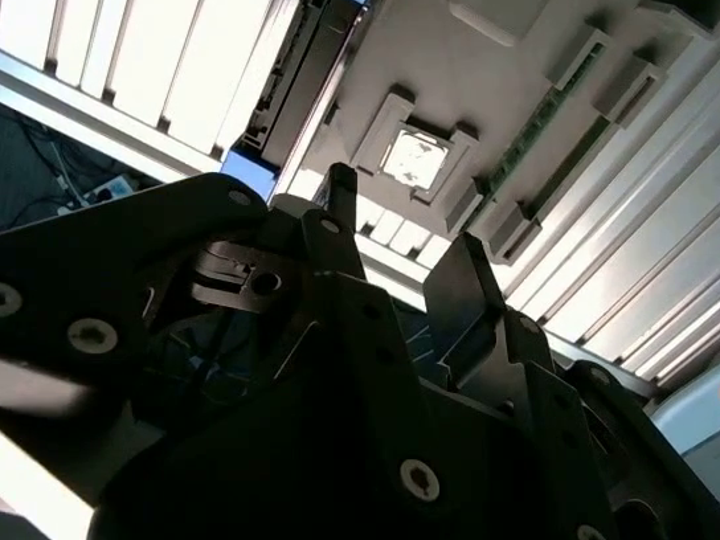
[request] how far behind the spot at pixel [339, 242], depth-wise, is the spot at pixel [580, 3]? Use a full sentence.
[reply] Along the optical axis, the spot at pixel [580, 3] is offset behind the spot at pixel [339, 242] by 180 millimeters.
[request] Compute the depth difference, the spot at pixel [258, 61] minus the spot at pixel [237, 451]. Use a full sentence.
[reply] The depth of the spot at pixel [258, 61] minus the depth of the spot at pixel [237, 451] comes out to 262 millimeters.
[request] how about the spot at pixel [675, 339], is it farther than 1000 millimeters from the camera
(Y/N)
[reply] N
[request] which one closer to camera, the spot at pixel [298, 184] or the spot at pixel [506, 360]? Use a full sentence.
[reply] Of the spot at pixel [298, 184] and the spot at pixel [506, 360], the one in front from the camera's view is the spot at pixel [506, 360].
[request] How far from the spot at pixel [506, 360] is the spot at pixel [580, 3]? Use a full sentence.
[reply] From the spot at pixel [580, 3] to the spot at pixel [506, 360] it is 266 millimeters.
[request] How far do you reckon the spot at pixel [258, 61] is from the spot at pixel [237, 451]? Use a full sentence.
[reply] Taking depth into account, the spot at pixel [258, 61] and the spot at pixel [237, 451] are 308 millimeters apart.
